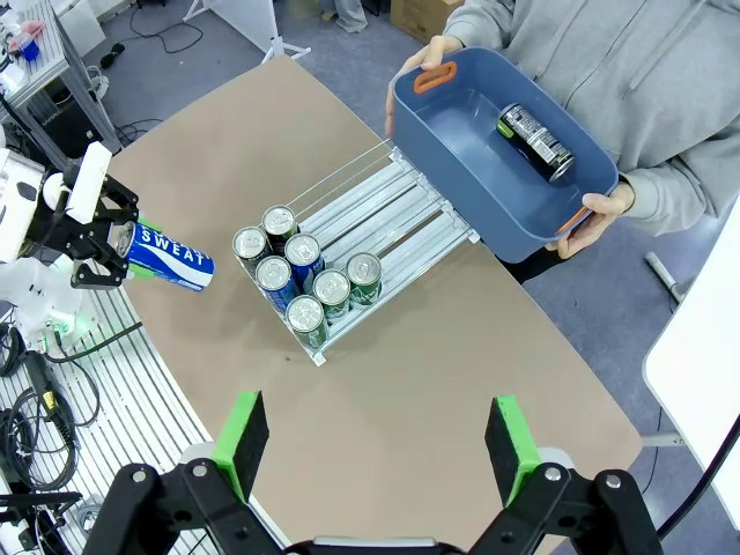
Question: 80 cm: is pixel (589, 98) farther than that from the camera? Return a boolean.
Answer: false

Question: How much distance separates the camera from the bench at (439, 383) in cm?
Answer: 67.8 cm

Question: Estimate the camera's range to the person at (624, 69). (in cm)
Answer: 44.7 cm

Question: what is distance of pixel (565, 75) to the camera
(in cm)
Answer: 53.4 cm

Question: What's the distance between the bench at (439, 383) and pixel (176, 158) in cm?
Answer: 70.3 cm

Question: Estimate the camera's range to pixel (177, 303). (in cm)
Answer: 70.8 cm

